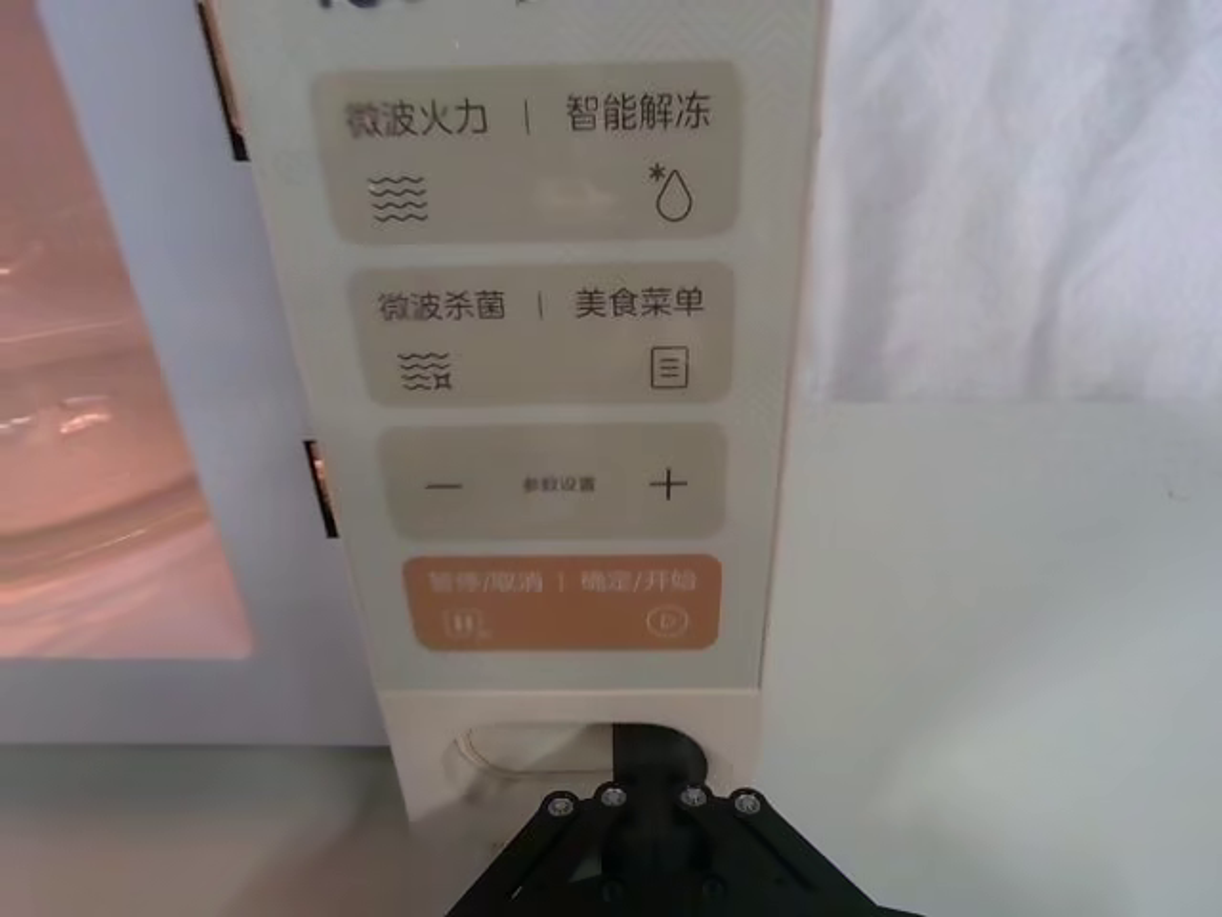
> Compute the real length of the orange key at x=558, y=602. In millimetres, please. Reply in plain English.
Physically, the orange key at x=558, y=602 is about 59 mm in length.
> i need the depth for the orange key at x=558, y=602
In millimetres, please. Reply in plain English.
Seen from the camera, the orange key at x=558, y=602 lies at a depth of 142 mm.
